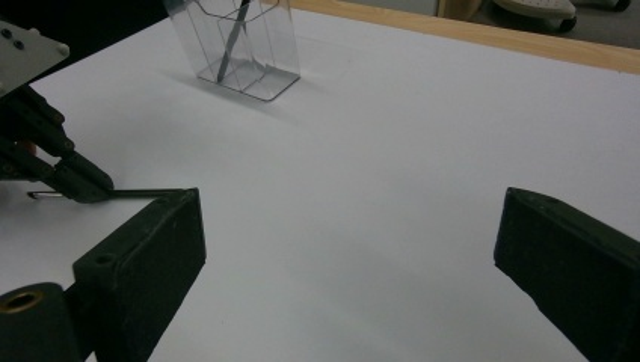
Relative to the camera, is the pen @ (142, 195) farther off than the holder @ (272, 52)?
=> no
Which sits closer to the camera, the point at (201, 18) or the point at (569, 23), in this frame?
=> Closer: the point at (201, 18)
More than 40 cm between the camera and the point at (613, 180)?
=> no
